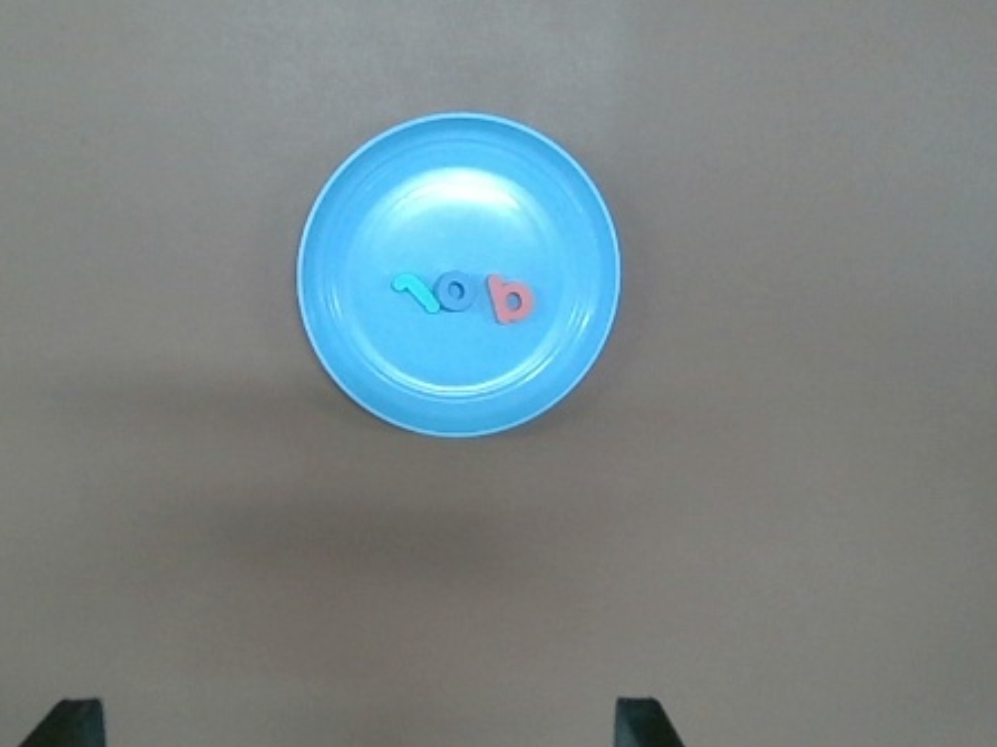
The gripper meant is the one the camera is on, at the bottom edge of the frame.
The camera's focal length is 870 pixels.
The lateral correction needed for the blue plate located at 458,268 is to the right.
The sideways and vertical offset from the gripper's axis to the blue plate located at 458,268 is 3.5cm to the right and 10.5cm up.
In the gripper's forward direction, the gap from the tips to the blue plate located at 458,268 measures 39.3cm.
